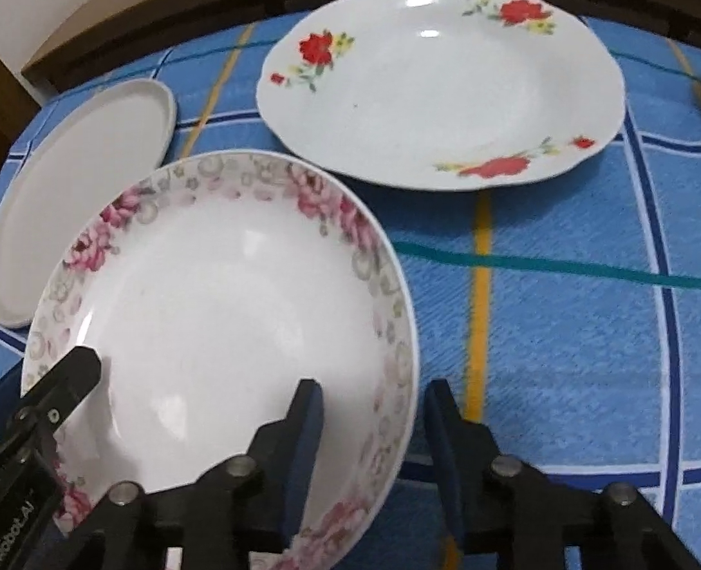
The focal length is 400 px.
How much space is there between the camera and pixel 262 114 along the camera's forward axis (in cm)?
15.8

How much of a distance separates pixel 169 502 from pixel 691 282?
19.3 cm

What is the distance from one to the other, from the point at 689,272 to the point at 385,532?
158mm

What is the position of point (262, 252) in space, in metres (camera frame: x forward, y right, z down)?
(0.156, -0.035, -0.013)

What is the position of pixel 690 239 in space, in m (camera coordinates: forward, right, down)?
(0.125, 0.149, -0.021)

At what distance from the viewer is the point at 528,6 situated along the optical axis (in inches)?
6.70

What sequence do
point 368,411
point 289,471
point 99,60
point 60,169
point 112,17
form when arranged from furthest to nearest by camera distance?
point 99,60 → point 112,17 → point 60,169 → point 368,411 → point 289,471

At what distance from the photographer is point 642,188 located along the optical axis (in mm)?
140

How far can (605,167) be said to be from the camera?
5.82 inches

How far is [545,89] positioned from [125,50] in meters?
0.401

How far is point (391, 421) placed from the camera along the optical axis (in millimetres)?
104

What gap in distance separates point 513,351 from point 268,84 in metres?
0.160

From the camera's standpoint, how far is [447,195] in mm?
157

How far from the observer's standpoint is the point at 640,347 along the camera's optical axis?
0.116 m

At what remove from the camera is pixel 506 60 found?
17.8 centimetres

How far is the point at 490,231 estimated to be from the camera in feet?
0.482

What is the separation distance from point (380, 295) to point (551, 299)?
6.5cm

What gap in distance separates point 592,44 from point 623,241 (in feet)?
0.356

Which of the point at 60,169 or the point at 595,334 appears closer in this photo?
the point at 595,334

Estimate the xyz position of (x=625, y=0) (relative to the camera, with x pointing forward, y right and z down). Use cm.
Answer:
(18.7, 20.7, -22.2)

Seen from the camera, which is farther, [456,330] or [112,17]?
[112,17]

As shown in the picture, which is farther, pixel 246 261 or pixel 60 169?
pixel 60 169

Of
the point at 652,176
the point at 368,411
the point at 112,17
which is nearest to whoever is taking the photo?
the point at 368,411
